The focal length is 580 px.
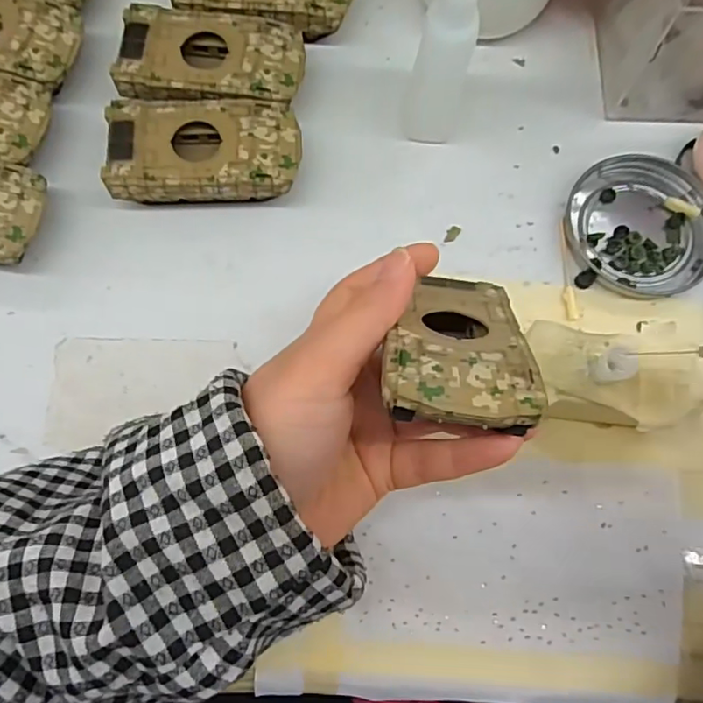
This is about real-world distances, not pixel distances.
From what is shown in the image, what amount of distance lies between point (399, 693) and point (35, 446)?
0.206 metres

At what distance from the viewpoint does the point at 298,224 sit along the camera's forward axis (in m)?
0.316

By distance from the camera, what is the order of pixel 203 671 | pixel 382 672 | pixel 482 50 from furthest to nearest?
pixel 482 50, pixel 382 672, pixel 203 671

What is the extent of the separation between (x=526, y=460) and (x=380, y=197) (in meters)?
0.160

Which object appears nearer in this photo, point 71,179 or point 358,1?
point 71,179

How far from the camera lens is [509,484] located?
0.895 feet

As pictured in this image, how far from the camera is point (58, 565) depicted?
0.554ft

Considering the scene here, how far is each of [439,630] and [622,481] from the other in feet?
0.372

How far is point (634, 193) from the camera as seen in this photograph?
1.073 ft

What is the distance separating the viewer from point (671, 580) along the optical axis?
0.262 metres

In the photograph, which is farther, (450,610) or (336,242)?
(336,242)

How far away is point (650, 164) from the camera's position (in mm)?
330

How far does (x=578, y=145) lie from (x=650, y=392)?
6.00 inches

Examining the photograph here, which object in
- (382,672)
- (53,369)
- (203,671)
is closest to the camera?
(203,671)

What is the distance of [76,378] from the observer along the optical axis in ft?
0.917

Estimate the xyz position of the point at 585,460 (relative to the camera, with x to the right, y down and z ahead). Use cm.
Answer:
(11.3, 5.4, 28.0)

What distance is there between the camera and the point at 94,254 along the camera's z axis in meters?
0.303

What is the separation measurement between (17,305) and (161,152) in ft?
0.350

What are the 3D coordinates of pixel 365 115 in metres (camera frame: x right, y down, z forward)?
(0.007, -0.133, 0.341)

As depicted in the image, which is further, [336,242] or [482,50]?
[482,50]

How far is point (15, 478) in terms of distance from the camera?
0.216 metres

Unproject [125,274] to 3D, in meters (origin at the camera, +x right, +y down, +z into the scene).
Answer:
(-0.119, -0.040, 0.301)

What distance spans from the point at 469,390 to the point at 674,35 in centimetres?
23.9
